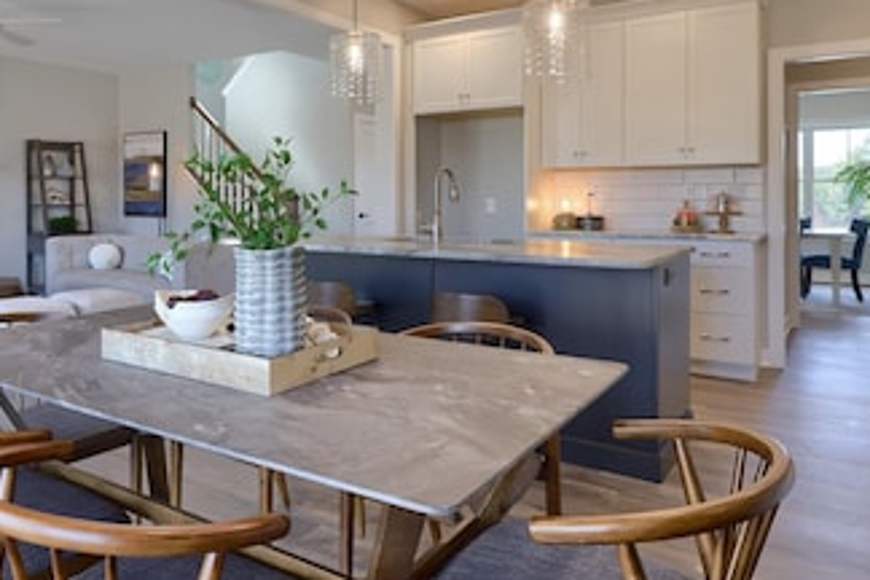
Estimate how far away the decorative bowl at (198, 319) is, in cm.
171.7
